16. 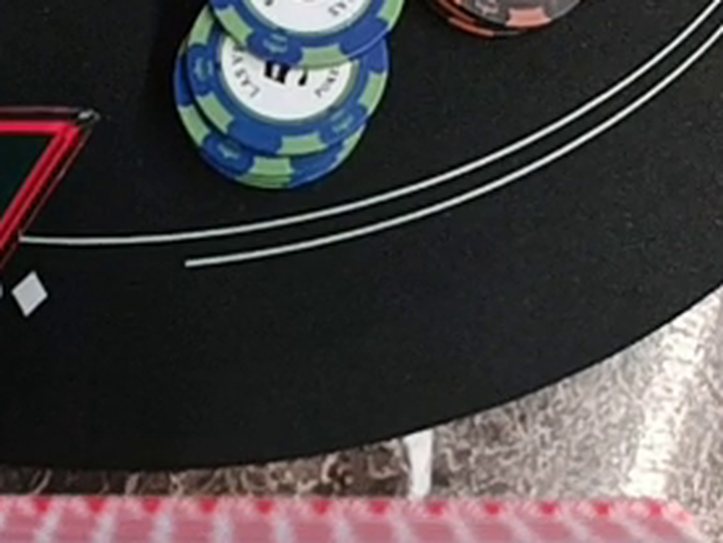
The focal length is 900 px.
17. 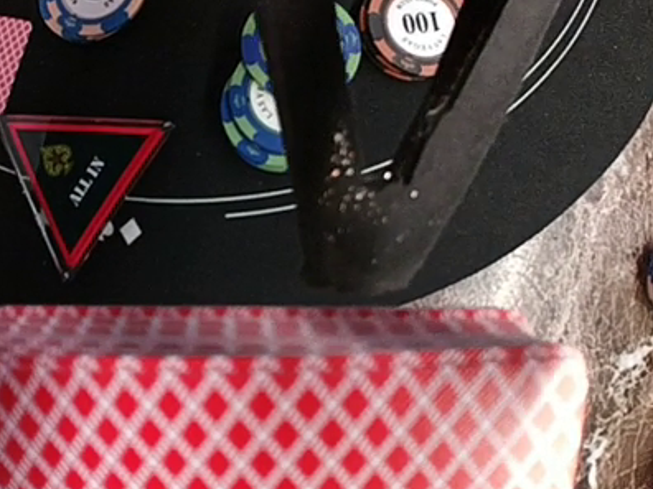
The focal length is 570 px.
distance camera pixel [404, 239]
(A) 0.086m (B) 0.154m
A

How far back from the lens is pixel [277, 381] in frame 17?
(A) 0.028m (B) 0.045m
B

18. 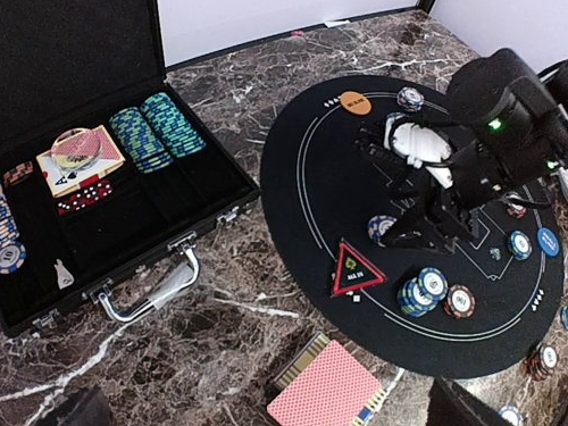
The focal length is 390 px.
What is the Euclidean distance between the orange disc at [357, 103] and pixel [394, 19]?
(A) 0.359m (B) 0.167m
A

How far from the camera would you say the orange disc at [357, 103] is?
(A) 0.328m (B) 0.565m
B

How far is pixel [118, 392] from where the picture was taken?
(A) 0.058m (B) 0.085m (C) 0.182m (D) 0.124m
B

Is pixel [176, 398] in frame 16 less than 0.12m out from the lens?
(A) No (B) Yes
A

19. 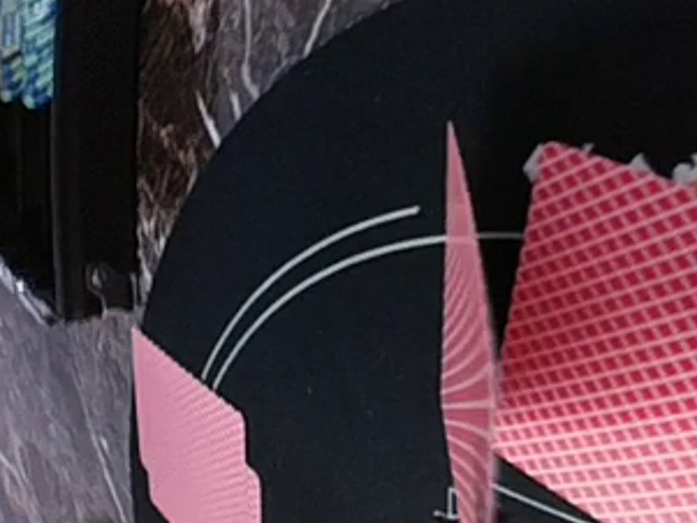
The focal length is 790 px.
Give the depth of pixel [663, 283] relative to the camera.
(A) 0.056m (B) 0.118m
B

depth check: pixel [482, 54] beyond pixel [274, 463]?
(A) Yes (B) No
B

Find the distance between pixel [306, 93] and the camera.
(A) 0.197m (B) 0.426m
A

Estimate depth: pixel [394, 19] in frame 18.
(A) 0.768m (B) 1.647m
A

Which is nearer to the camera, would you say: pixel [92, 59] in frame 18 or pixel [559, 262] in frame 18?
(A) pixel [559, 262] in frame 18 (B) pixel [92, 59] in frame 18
B

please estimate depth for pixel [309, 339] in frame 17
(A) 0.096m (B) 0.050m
B

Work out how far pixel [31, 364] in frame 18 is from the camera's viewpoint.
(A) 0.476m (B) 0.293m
B

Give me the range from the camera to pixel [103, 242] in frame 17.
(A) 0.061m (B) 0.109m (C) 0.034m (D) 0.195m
D

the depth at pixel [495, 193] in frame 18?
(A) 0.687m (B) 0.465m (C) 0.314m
C

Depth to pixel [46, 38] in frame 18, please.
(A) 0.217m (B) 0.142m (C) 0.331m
C

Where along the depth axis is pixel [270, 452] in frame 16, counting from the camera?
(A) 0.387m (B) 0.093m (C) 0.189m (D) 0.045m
C

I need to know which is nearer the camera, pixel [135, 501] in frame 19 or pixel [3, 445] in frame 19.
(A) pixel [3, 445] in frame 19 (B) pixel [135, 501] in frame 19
B

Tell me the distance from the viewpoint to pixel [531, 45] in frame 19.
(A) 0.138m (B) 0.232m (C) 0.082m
A

